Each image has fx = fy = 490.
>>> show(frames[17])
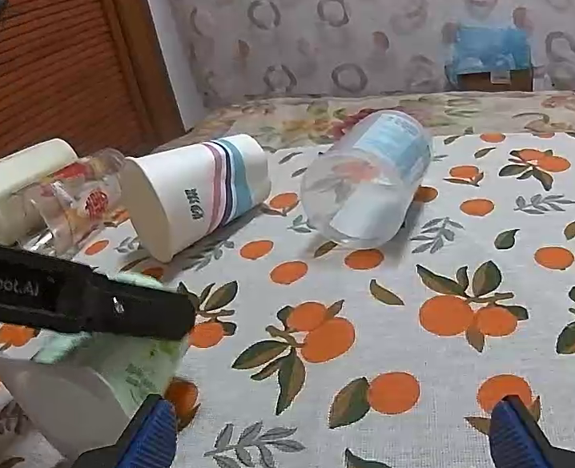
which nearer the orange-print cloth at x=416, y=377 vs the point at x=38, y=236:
The orange-print cloth at x=416, y=377.
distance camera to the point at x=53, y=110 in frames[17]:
111.7 centimetres.
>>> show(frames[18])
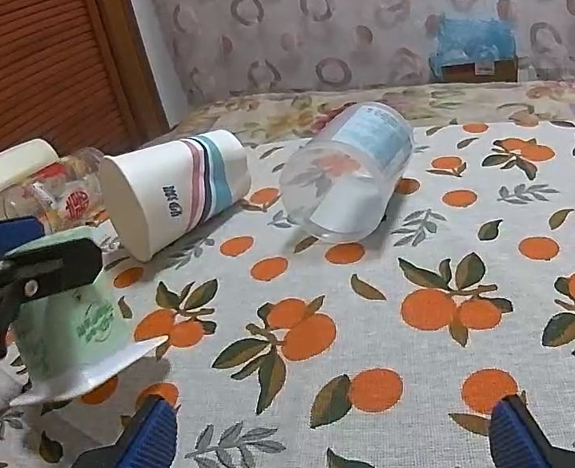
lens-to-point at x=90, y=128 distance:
128.2 centimetres.
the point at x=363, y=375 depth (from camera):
18.5 centimetres.
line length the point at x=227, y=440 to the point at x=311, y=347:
5.5 centimetres.
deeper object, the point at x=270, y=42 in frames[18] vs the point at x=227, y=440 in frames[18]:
The point at x=270, y=42 in frames[18].
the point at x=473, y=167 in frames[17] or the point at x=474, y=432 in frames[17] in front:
The point at x=474, y=432 in frames[17].
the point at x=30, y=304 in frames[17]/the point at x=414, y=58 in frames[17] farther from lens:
The point at x=414, y=58 in frames[17].
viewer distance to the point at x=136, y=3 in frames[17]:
205.9 centimetres.
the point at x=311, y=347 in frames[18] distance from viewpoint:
20.5 centimetres.
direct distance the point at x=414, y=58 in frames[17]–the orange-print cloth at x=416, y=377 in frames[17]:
207.8 centimetres.
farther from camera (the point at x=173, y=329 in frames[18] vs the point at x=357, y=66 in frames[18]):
The point at x=357, y=66 in frames[18].
